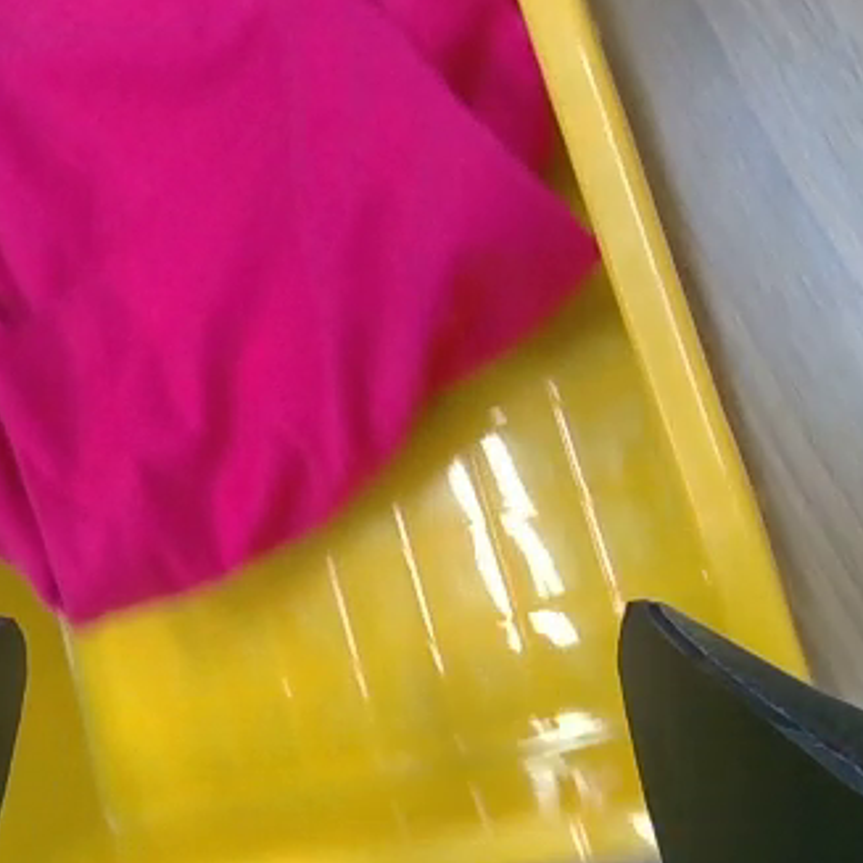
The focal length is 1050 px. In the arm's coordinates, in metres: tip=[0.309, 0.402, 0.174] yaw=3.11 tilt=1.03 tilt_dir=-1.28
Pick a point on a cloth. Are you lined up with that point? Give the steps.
Cloth: pixel (238, 135)
Going straight down, the gripper lands at: (584, 599)
Gap right in the picture: about -0.082 m
Gap up in the picture: about 0.126 m
Picture right, in the arm's axes = (cos(yaw), sin(yaw)) = (cos(3.11), sin(3.11)) = (-1.000, 0.032)
Picture up, in the arm's axes = (-sin(yaw), cos(yaw)) = (-0.032, -1.000)
Move = gap right * picture right + gap up * picture up = -0.082 * (-1.000, 0.032) + 0.126 * (-0.032, -1.000) = (0.078, -0.129) m
Goal = tip + move = (0.309, 0.402) + (0.078, -0.129) = (0.387, 0.273) m
Distance to move = sqrt(0.078^2 + (-0.129)^2) = 0.151 m
Lined up (within 0.02 m)? 0.151 >= 0.02, so no
